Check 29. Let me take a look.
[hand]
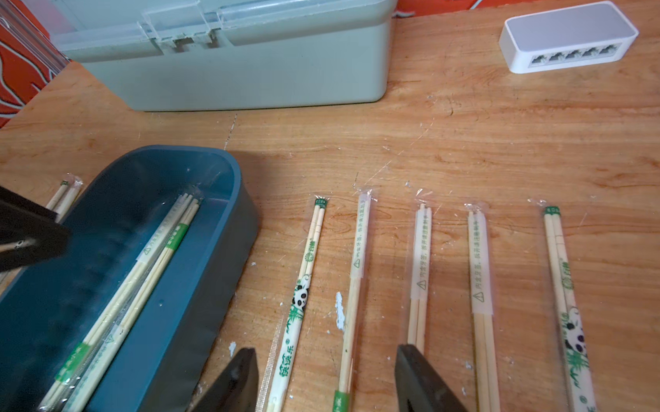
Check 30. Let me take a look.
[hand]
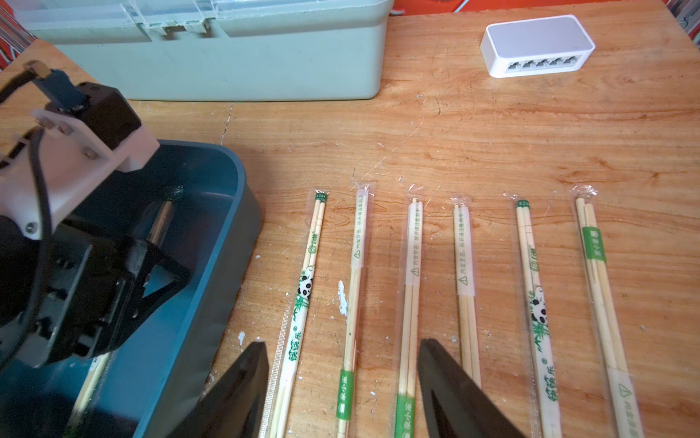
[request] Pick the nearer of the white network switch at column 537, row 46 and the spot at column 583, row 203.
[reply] The spot at column 583, row 203.
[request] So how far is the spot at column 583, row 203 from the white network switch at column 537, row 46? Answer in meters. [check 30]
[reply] 0.189 m.
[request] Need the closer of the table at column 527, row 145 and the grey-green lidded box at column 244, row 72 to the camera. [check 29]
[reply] The table.
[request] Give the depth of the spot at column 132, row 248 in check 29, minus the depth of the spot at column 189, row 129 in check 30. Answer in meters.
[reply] -0.064 m.
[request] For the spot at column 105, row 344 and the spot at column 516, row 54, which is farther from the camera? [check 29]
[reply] The spot at column 516, row 54.
